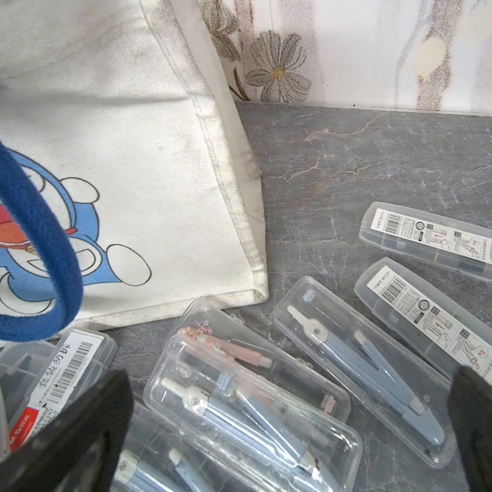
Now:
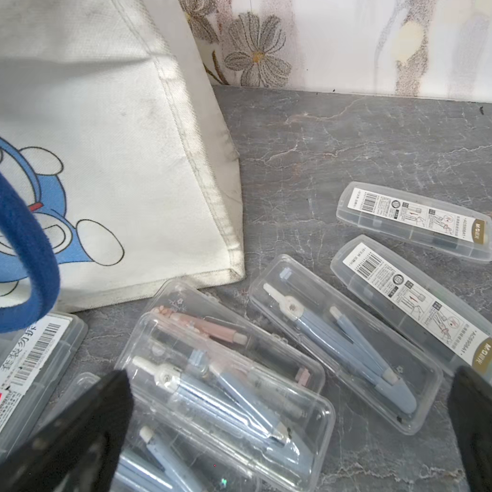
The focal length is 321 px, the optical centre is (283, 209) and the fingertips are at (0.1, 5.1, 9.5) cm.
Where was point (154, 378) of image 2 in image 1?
[183, 401]
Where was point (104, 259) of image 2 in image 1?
[132, 279]
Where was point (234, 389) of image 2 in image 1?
[260, 415]
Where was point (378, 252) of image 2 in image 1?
[402, 276]
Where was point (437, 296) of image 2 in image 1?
[464, 324]
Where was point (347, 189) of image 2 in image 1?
[370, 210]
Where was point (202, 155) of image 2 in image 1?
[233, 185]
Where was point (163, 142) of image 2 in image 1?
[197, 174]
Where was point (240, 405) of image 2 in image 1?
[267, 432]
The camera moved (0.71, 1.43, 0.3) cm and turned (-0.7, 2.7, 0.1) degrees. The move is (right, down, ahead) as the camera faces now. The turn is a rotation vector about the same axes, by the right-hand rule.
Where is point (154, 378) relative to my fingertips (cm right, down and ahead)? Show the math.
Same point in image 1: (183, 401)
Lens distortion: small, but non-square pixels can throw off triangulation
Depth by eye ≈ 21.4 cm
Right of the camera ≈ -8.6 cm
Down from the camera ≈ 10.6 cm
Offset = (right, down, depth) - fingertips = (-8.6, 10.6, 21.4) - (0.1, 5.1, 9.5) = (-8.7, 5.5, 11.9) cm
If I closed now, would that point be between the fingertips? no
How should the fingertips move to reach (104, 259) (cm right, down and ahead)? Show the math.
Same point in image 1: (132, 279)
Lens distortion: small
Corrected for the turn = (132, 279) rotated by (0.7, -2.7, -0.1) degrees = (114, 277)
Parallax in y = 277 - 259 = 18 px
Pixels from centre = 277 - 209 = 68 px
Depth = (focal length · move down - pixels from centre · move ahead) / parallax = (321 · 1.43 - 68 · 0.3) / 18 = (459.03 - 20.4) / 18 = 438.63 / 18 = 24.4 cm
Right of the camera ≈ -13.7 cm
Down from the camera ≈ 3.6 cm
Offset = (right, down, depth) - fingertips = (-13.7, 3.6, 24.4) - (0.1, 5.1, 9.5) = (-13.8, -1.5, 14.9) cm
If I closed now, would that point be between the fingertips? no
